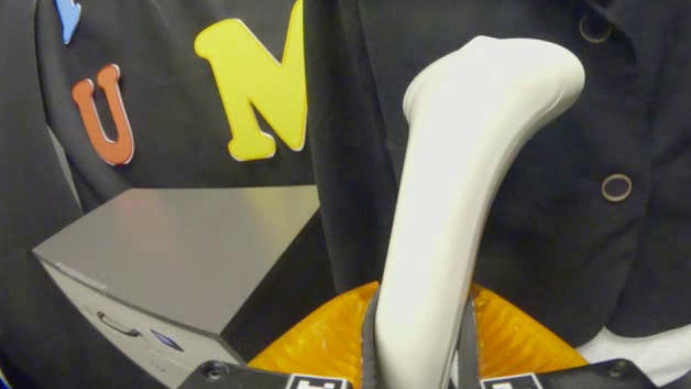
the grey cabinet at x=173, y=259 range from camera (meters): 0.40
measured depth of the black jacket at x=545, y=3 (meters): 0.17
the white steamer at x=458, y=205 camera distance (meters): 0.12
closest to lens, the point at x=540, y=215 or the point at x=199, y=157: point at x=540, y=215
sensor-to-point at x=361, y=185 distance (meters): 0.35
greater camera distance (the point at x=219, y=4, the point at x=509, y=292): point at x=219, y=4
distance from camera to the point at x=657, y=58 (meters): 0.15
